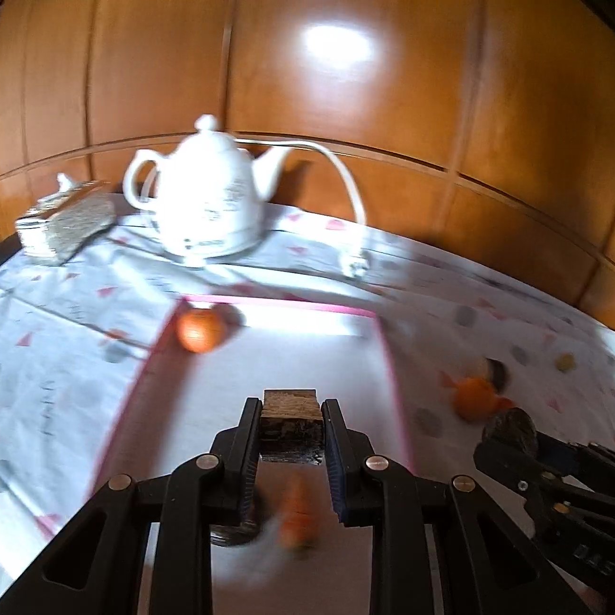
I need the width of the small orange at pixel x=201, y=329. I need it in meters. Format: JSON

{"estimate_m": 0.043}

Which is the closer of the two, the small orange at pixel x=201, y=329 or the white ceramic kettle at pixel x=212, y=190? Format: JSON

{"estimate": "small orange"}

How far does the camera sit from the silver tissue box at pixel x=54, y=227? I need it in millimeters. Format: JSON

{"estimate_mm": 327}

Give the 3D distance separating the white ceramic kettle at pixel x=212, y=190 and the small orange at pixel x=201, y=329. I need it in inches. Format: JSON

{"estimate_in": 7.3}

